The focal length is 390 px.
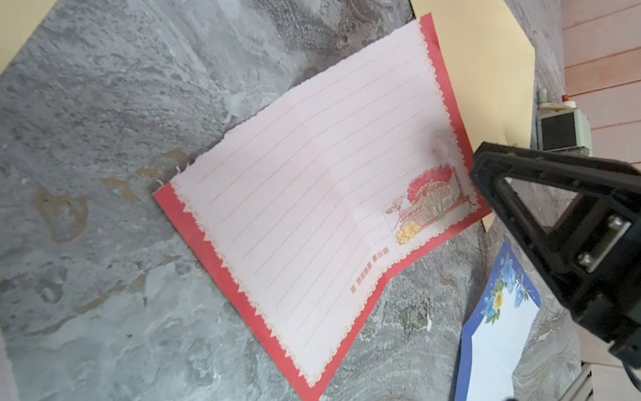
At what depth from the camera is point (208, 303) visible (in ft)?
0.538

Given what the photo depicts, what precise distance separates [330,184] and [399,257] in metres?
0.070

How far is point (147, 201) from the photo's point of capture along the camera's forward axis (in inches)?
5.95

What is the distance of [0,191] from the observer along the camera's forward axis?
125mm

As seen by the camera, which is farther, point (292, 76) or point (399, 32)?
point (399, 32)

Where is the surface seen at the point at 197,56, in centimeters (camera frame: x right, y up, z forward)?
(-4.9, 5.5, 16.8)

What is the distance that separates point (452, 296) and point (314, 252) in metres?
0.152

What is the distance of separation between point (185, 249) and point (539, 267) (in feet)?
0.558

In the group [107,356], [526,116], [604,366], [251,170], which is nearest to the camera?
[107,356]

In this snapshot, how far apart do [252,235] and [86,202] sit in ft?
0.205

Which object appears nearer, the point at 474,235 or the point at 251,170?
the point at 251,170

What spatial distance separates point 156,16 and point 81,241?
81 millimetres

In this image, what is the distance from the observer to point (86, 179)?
13.9 cm

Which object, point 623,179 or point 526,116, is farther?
point 526,116

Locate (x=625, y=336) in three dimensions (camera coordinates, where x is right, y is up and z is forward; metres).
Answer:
(0.134, -0.056, 0.155)

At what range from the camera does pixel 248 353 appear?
17.4cm

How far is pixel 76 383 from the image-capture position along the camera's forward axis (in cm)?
13.3

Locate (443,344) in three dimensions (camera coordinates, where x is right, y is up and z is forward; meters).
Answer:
(0.093, -0.102, 0.285)

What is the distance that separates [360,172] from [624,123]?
25.35 inches

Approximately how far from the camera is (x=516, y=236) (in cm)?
19.8

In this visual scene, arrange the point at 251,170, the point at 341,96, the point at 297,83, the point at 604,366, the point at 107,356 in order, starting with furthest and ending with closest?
the point at 604,366, the point at 341,96, the point at 297,83, the point at 251,170, the point at 107,356

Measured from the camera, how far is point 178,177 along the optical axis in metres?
0.159

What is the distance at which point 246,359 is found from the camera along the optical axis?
0.569ft
